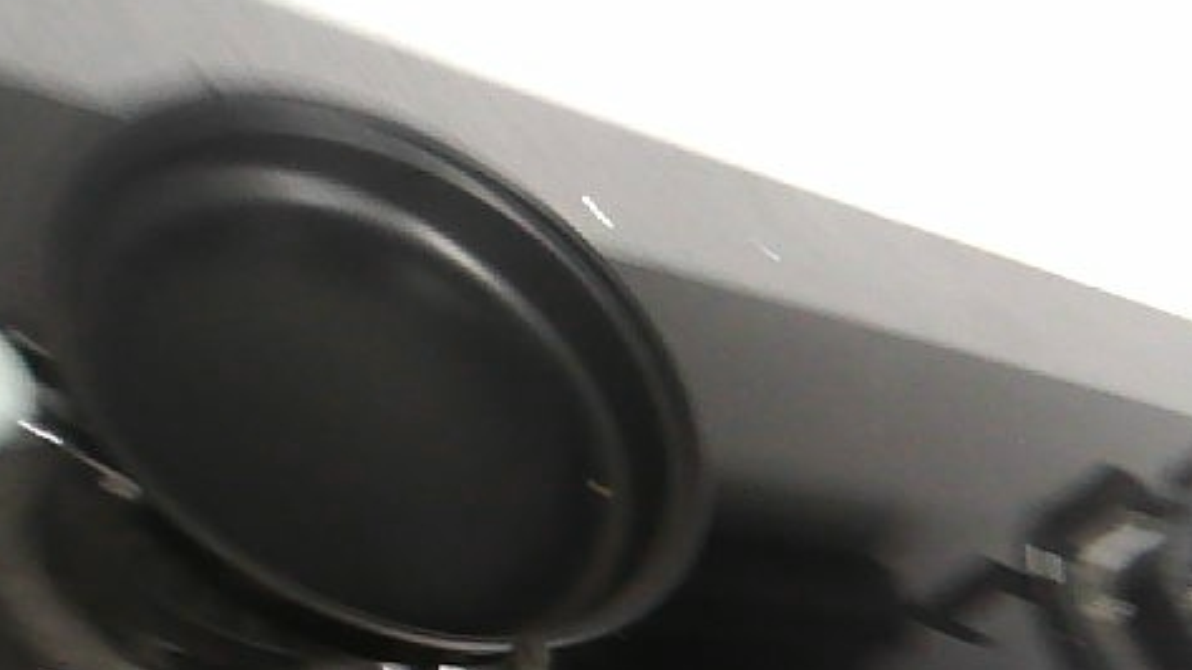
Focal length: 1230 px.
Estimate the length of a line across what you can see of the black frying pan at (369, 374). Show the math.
Real size ≈ 16.1 cm
Edge pixels: (78, 182), (673, 579)
Size in the image = √((673 - 78)² + (579 - 182)²) = 715 px
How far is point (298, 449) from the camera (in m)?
0.293
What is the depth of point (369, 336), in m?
0.334
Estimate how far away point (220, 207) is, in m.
0.319
